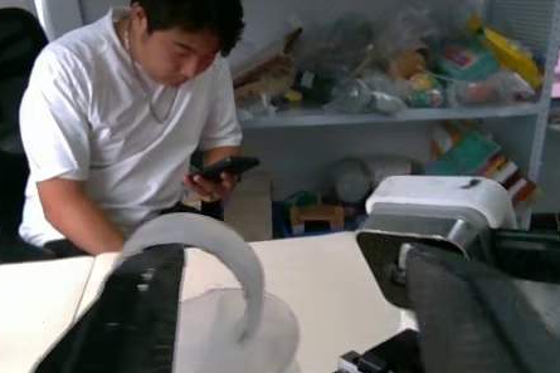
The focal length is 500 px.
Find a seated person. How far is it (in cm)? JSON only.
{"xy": [137, 132], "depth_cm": 102.0}
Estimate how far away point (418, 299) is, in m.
0.109
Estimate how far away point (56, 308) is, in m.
0.534
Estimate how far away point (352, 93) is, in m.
1.453
